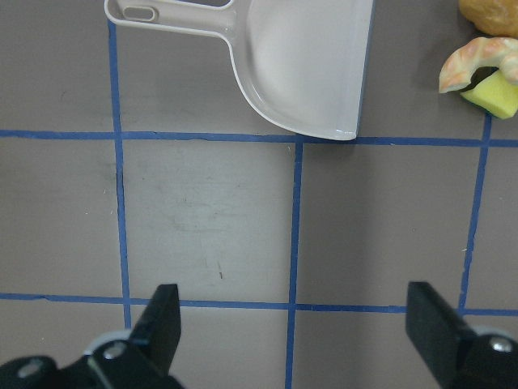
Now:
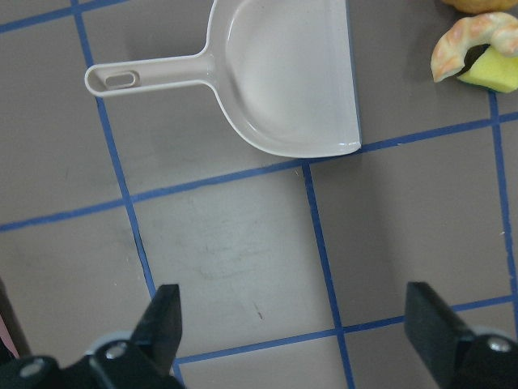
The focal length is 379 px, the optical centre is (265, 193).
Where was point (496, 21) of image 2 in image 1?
[509, 47]
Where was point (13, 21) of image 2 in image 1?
out of view
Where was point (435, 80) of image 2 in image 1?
[440, 91]
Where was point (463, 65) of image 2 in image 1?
[469, 82]
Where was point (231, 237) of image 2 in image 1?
[211, 195]
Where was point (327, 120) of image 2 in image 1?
[330, 104]
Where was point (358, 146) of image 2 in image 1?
[353, 136]
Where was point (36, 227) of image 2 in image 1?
[20, 140]
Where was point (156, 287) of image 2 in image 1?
[127, 226]
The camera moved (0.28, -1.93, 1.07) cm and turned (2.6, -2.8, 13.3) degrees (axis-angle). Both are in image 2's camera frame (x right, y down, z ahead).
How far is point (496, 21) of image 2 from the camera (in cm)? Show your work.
In image 1: (509, 47)
Lens distortion: small
Corrected for the turn = (509, 47) rotated by (-2.6, 2.8, -13.3) degrees = (491, 8)
Parallax in y = 8 - 21 = -13 px
Pixels from centre = 8 - 193 = -185 px
Depth = (focal length * move down - pixels from centre * move ahead) / parallax = (379 * (-1.93) - (-185) * 1.07) / (-13) = (-731.47 - (-197.95)) / (-13) = -533.52 / (-13) = 41.0 cm
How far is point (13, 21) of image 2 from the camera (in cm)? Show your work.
In image 1: out of view, so can't triangulate
Depth by eye ~ 46.5 cm
